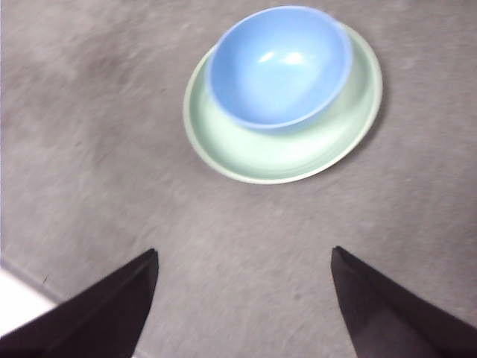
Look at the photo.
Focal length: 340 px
The bowl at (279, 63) is on the left or the right of the end effector? -> right
Should you shift left or right to be lined up with the white strip? -> left
For the gripper to line up with the bowl, what vertical move in the gripper's frame is needed, in mm? -> 55 mm up
